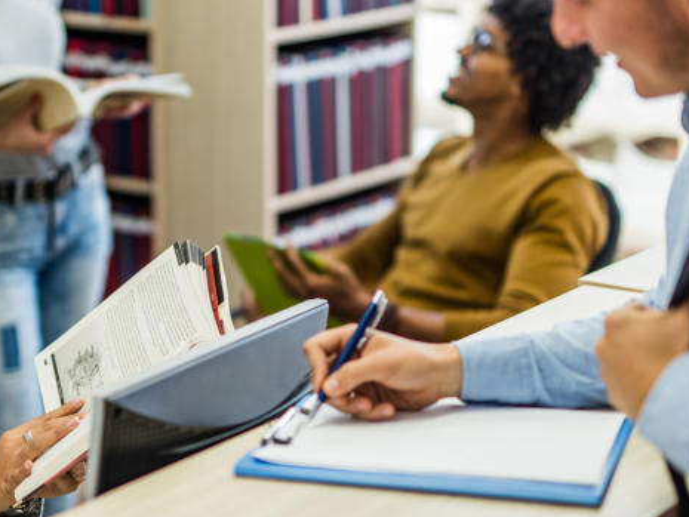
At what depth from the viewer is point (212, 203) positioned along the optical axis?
3942 millimetres

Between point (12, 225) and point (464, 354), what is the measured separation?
184cm

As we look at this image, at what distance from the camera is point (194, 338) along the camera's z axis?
4.81ft

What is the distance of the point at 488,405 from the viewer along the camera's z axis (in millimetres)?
1434

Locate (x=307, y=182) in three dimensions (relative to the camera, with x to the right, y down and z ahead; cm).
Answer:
(-10, -21, 403)

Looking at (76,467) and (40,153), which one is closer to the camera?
(76,467)

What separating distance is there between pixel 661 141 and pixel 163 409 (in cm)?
357

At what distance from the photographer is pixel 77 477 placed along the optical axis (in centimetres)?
159

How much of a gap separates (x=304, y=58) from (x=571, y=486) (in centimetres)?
284

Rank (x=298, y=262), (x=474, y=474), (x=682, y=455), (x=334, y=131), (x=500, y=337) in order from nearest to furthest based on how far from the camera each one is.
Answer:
(x=682, y=455) < (x=474, y=474) < (x=500, y=337) < (x=298, y=262) < (x=334, y=131)

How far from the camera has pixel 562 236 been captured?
2.67m

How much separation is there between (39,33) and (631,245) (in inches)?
69.6

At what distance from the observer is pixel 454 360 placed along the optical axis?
55.8 inches

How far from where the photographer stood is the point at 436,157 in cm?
305

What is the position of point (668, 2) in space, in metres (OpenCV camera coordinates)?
(0.23, -0.18, 1.08)

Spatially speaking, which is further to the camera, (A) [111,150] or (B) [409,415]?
(A) [111,150]

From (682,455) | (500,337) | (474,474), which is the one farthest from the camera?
(500,337)

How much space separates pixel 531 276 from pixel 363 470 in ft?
4.59

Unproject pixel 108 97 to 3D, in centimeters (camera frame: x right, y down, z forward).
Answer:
(-49, -34, 307)

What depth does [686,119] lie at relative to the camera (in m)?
1.16

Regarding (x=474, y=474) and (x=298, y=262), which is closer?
(x=474, y=474)

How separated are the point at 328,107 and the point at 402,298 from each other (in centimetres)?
124

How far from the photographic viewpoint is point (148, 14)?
395 centimetres
